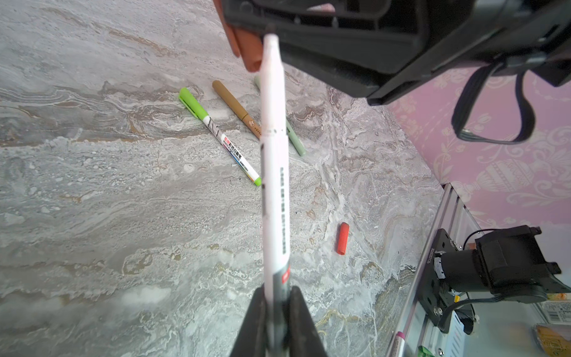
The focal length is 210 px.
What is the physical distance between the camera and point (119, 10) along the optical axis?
249 mm

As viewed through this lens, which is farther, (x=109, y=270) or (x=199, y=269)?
(x=199, y=269)

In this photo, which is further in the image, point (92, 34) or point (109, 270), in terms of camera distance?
point (92, 34)

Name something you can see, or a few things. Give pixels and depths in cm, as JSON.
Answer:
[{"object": "pale green pen", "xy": [294, 136], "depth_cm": 32.1}, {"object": "green cap", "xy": [195, 105], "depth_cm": 24.4}, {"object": "dark brown pen cap", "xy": [247, 49], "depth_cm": 9.2}, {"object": "white pen", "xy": [274, 156], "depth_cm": 7.0}, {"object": "tan pen", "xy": [236, 108], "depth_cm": 27.8}, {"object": "red cap", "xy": [342, 237], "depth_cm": 29.8}]

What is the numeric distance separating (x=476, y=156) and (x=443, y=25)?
0.673 meters

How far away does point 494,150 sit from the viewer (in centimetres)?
54.3

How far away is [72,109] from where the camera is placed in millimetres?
184

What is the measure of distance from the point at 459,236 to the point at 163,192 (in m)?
0.638

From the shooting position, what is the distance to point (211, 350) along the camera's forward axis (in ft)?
0.575

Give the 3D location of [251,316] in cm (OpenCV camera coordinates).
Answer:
(-1.2, 4.6, 7.5)

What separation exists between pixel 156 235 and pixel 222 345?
10.7cm

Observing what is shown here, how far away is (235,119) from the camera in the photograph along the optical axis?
0.283 meters

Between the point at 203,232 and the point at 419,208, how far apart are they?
0.455 meters

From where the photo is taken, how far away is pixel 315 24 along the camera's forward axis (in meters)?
0.085

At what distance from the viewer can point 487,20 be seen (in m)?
0.063

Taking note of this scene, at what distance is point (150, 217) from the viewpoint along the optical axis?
0.187 metres

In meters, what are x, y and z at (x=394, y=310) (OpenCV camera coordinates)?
(0.157, 0.179, 0.310)

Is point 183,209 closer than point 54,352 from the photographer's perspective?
No
